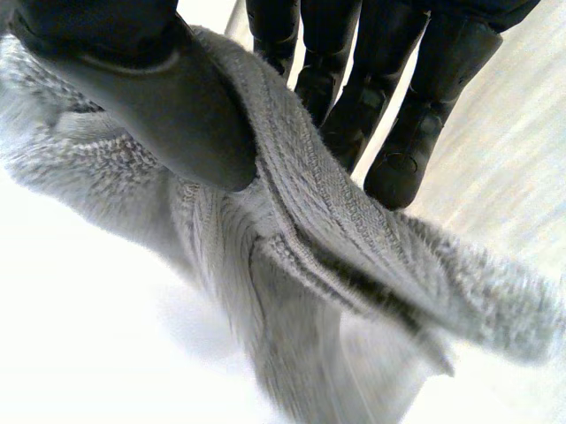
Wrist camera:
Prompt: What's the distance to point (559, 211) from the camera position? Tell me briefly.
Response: Depth: 47.6 cm.

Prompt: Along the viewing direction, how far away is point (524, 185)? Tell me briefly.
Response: Somewhere near 49.9 cm.

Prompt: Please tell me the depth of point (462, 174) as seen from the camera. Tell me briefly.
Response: About 55.0 cm.

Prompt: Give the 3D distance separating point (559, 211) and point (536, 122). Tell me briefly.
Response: Somewhere around 12.9 cm.

